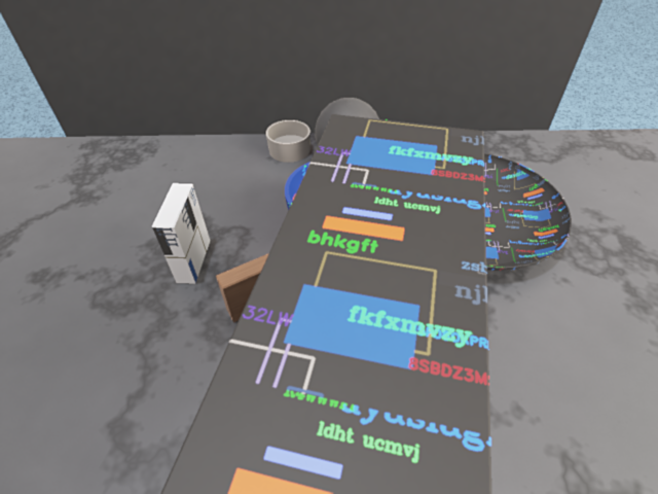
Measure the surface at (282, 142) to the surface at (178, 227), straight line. Roughly 200 mm.
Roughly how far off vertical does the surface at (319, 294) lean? Roughly 90 deg.
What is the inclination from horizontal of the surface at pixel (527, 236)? Roughly 0 deg.
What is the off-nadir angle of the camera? Roughly 43 deg.
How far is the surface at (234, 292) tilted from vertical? Roughly 0 deg.
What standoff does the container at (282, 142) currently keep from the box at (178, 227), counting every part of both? Roughly 127 mm.
